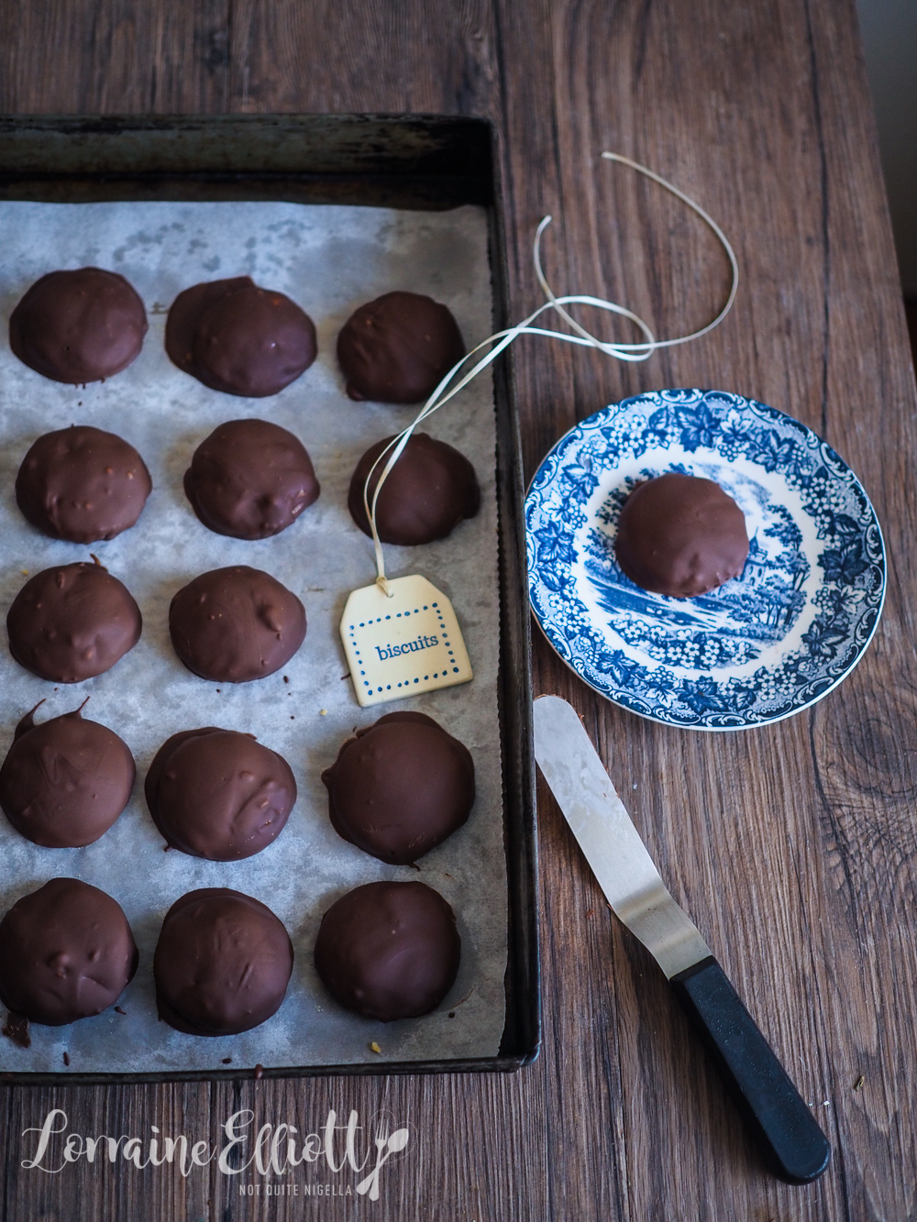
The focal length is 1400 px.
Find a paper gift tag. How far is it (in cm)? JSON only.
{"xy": [403, 641], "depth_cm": 57.4}
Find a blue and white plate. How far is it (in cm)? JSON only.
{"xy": [736, 620], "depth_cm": 58.5}
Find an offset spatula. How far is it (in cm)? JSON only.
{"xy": [674, 945], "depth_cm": 53.7}
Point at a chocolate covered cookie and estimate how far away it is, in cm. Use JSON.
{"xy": [400, 787], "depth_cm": 54.5}
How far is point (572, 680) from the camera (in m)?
0.58
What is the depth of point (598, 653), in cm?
56.9
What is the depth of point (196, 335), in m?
0.62
